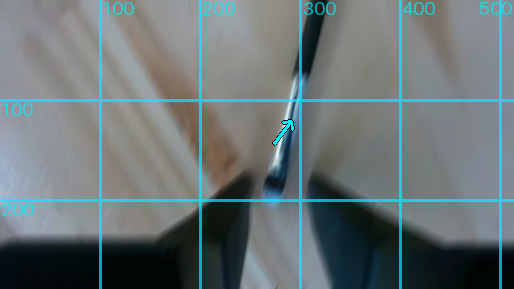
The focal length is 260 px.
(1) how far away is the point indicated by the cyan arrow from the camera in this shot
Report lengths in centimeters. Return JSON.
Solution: {"result_cm": 10.0}
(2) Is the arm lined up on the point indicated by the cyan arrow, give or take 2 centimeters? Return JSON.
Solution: {"result": false}
